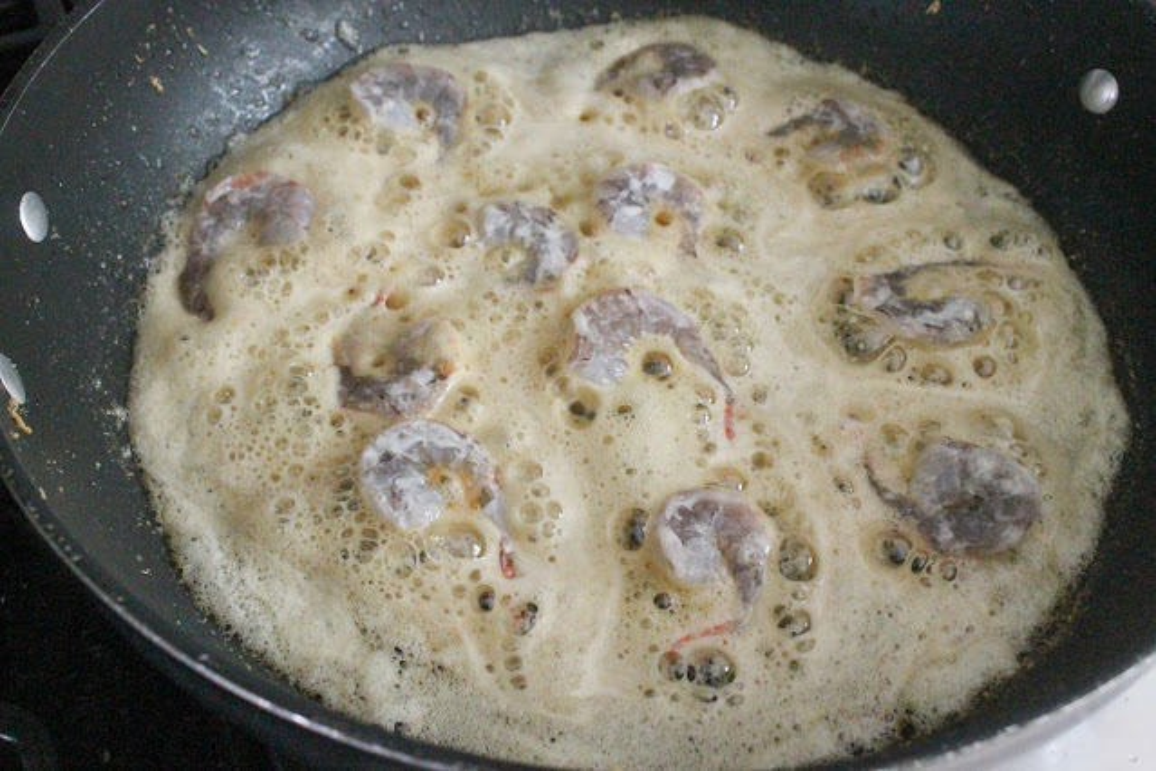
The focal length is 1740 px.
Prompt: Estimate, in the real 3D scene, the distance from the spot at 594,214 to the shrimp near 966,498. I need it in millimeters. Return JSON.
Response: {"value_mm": 151}

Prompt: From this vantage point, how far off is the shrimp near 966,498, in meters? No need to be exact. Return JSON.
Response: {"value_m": 0.51}

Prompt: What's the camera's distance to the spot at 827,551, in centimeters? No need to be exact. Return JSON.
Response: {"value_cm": 51}

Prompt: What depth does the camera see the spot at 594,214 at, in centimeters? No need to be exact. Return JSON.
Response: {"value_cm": 56}

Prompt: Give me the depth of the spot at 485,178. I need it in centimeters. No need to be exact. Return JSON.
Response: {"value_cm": 58}

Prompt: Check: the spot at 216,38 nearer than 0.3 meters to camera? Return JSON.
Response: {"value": false}

